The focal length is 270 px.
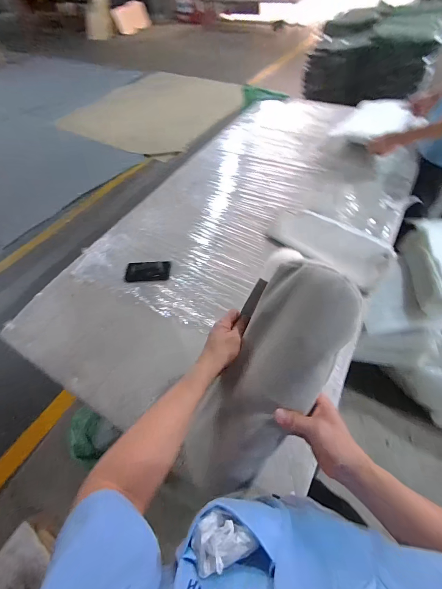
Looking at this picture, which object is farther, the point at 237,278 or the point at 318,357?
the point at 237,278

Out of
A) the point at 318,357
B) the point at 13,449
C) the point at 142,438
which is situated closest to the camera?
the point at 142,438

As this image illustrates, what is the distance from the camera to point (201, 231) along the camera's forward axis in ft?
3.546

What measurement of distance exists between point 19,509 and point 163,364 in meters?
1.309

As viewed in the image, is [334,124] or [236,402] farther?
[334,124]

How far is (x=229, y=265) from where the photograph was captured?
3.177ft

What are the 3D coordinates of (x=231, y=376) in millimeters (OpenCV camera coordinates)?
(19, 151, 490)

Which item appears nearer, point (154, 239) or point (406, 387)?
point (154, 239)

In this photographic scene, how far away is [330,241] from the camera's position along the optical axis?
39.46 inches

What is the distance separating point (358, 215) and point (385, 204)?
140mm

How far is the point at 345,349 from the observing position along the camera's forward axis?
0.746m

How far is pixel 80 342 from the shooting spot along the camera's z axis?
83.6 centimetres

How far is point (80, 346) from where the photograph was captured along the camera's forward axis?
83.1 cm

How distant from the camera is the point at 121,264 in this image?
1.002m

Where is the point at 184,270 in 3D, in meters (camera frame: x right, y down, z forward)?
(-0.133, -0.085, 0.961)

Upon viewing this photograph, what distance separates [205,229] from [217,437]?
80.7cm

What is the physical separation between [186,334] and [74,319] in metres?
0.384

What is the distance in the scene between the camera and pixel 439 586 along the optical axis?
0.686 ft

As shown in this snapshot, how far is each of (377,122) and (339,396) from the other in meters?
1.475

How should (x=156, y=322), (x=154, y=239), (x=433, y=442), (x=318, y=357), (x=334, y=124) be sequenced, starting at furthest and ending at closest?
(x=334, y=124)
(x=433, y=442)
(x=154, y=239)
(x=156, y=322)
(x=318, y=357)

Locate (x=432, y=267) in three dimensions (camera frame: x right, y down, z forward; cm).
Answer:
(91.7, -11.6, 116.0)

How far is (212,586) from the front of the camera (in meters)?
0.208

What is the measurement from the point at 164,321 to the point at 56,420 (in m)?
1.195
